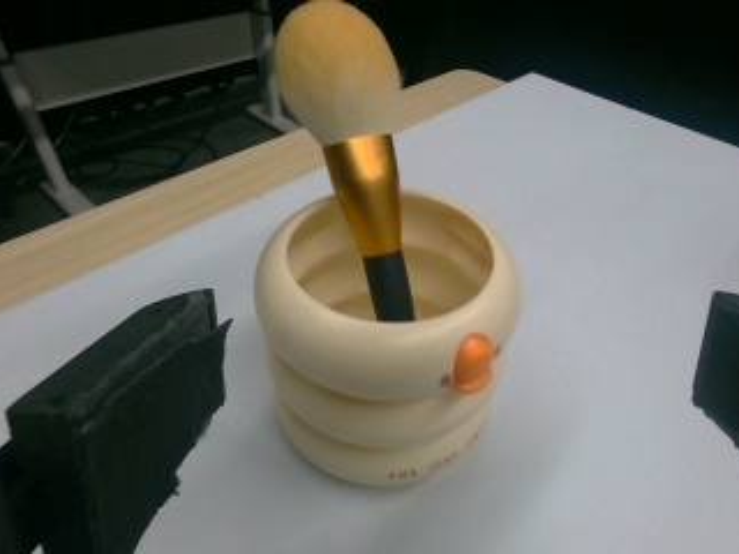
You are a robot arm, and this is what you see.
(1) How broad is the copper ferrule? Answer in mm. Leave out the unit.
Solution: 24
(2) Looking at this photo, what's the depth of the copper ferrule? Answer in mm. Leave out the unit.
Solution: 188
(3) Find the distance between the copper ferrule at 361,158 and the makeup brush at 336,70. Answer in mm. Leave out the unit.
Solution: 32
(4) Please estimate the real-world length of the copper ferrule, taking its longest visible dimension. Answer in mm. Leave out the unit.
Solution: 45
